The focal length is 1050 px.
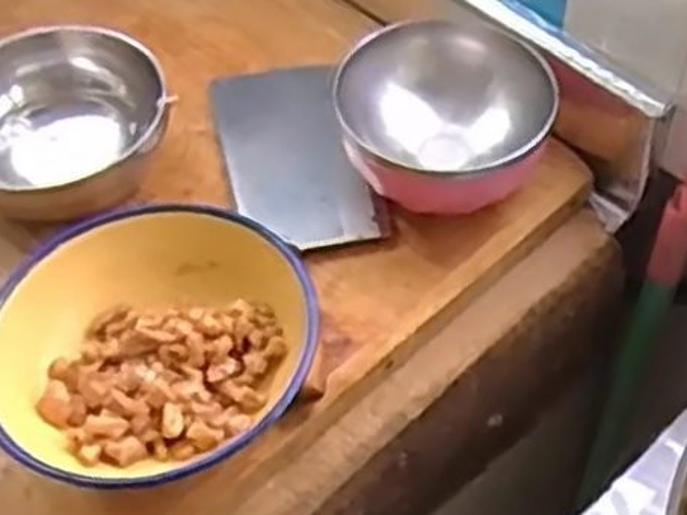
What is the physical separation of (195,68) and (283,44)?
74mm

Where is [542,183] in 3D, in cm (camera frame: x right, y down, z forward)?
(14.0, -5.2, 72.2)

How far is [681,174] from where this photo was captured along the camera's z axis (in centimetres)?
70.7

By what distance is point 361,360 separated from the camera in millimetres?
647

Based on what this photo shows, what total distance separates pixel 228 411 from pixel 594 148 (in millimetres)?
337

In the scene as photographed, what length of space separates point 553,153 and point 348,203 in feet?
0.500

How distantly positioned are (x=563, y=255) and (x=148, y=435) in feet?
0.994

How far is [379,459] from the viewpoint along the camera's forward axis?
652mm

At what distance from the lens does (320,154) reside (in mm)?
754

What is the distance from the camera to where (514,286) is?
2.318ft

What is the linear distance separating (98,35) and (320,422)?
0.294m

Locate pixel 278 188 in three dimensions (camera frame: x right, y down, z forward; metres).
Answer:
(-0.042, -0.048, 0.727)

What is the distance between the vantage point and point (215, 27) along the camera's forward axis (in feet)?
2.766

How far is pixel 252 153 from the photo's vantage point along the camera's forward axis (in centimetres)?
74.8

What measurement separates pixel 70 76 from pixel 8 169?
0.080 meters

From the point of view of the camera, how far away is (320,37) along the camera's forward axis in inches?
33.06

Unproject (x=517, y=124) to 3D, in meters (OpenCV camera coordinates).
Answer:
(0.118, -0.090, 0.701)

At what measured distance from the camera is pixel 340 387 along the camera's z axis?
641 mm
